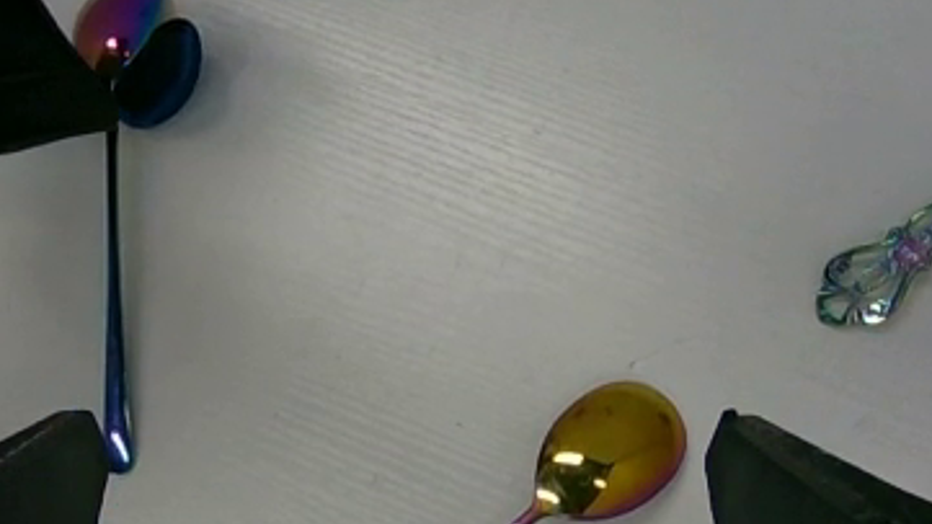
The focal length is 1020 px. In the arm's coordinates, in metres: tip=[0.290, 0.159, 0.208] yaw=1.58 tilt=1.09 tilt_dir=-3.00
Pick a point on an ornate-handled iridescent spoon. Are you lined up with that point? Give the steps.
Ornate-handled iridescent spoon: pixel (868, 277)
Where the gripper would land if it went straight down: (550, 478)
Offset right in the image ≈ 0.104 m
Offset up in the image ≈ 0.063 m
Image right, in the arm's axes = (cos(yaw), sin(yaw)) = (cos(1.58), sin(1.58)) = (-0.009, 1.000)
Image up, in the arm's axes = (-sin(yaw), cos(yaw)) = (-1.000, -0.009)
Move = offset right × image right + offset up × image up = 0.104 × (-0.009, 1.000) + 0.063 × (-1.000, -0.009) = (-0.064, 0.103) m
New position = tip + move = (0.290, 0.159) + (-0.064, 0.103) = (0.226, 0.262) m
Distance to move = √((-0.064)² + 0.103²) = 0.121 m
Lined up (within 0.02 m)? 0.121 ≥ 0.02, so no
